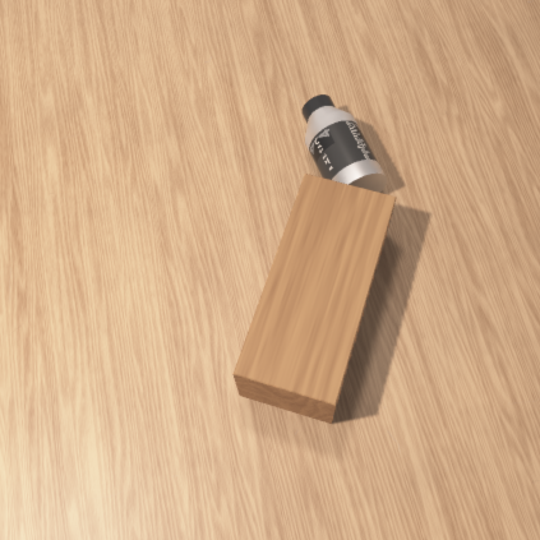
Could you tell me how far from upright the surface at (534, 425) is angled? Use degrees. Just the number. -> 90
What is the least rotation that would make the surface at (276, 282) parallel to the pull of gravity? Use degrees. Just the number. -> 90
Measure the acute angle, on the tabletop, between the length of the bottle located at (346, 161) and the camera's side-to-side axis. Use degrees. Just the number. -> 68
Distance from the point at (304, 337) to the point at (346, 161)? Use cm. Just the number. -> 17
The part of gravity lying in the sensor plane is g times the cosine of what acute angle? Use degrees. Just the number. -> 64
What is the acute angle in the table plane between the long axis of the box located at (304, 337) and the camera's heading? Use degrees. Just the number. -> 22
